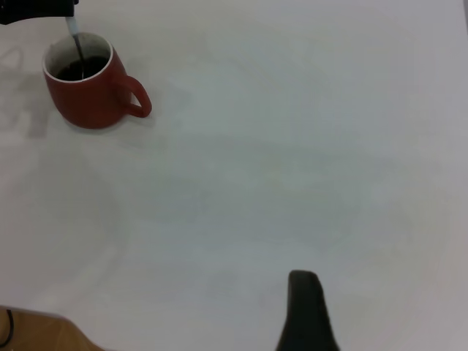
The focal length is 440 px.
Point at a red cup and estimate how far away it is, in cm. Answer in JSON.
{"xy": [93, 102], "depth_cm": 52.0}
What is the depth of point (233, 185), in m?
0.528
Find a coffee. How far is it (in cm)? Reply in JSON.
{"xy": [77, 71], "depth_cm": 55.1}
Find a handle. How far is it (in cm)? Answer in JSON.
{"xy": [126, 82], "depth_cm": 52.0}
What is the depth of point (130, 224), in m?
0.502
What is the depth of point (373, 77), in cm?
61.3
